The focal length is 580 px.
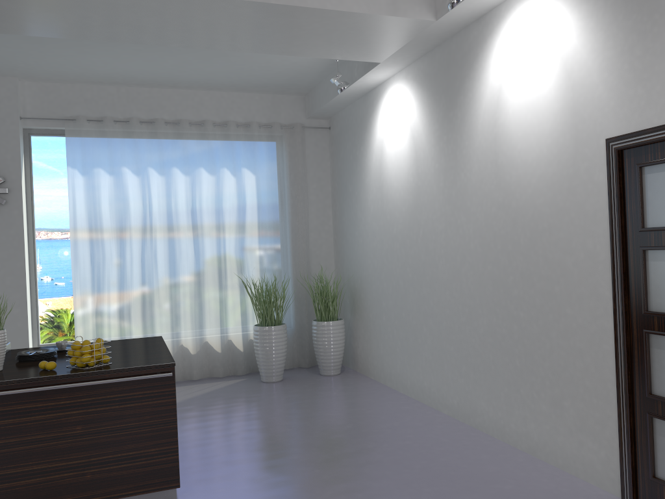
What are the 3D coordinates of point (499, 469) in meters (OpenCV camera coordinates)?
(1.10, 1.45, 3.80)

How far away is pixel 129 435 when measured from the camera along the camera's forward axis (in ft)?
11.2

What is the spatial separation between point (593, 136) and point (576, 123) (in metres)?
0.17

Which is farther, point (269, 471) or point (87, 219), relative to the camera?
point (87, 219)

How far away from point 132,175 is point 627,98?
17.3ft

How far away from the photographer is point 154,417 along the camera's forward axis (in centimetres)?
346

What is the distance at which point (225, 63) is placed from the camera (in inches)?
239

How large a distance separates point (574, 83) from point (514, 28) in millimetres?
759

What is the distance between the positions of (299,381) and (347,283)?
4.47 feet

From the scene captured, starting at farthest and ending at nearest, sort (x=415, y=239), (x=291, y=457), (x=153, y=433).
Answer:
(x=415, y=239)
(x=291, y=457)
(x=153, y=433)

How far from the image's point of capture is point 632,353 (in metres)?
3.21

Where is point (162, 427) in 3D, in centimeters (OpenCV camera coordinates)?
(-103, 107, 347)

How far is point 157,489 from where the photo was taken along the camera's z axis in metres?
3.46

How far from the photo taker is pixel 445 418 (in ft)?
16.3

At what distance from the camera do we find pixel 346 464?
4.01 m

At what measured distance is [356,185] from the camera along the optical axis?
22.2ft

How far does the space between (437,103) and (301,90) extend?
2.68 meters

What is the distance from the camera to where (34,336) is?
645cm

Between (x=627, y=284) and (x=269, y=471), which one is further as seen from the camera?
(x=269, y=471)

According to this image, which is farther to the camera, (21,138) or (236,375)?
(236,375)

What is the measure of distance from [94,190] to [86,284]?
3.53 feet

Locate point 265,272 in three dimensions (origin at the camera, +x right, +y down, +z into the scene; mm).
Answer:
(-832, 288, 7200)

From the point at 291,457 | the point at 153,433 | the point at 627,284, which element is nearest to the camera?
the point at 627,284
